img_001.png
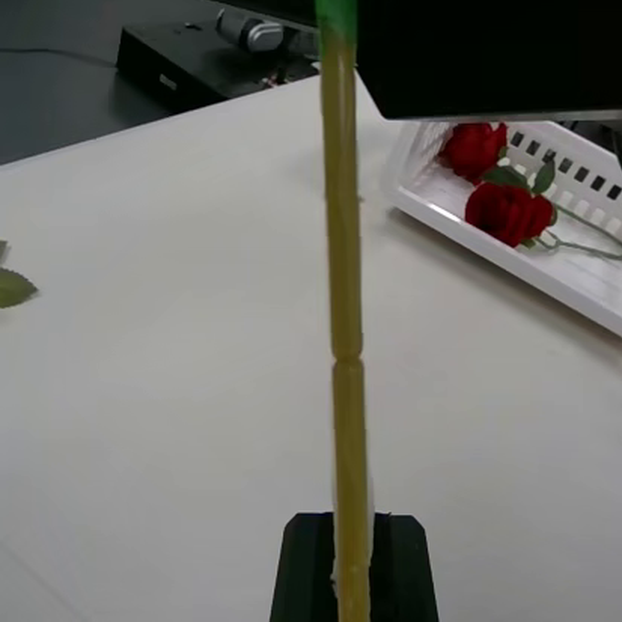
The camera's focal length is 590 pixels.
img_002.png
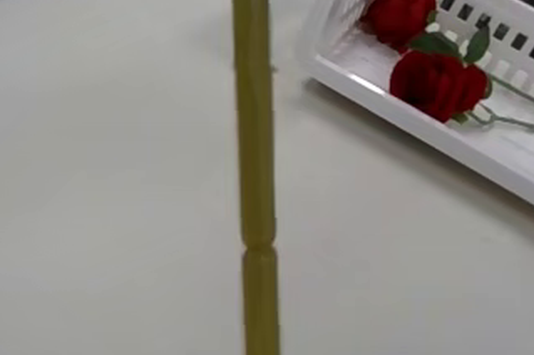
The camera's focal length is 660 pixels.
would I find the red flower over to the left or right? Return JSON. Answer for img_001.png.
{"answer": "right"}
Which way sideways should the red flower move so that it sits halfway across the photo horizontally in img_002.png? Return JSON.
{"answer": "left"}
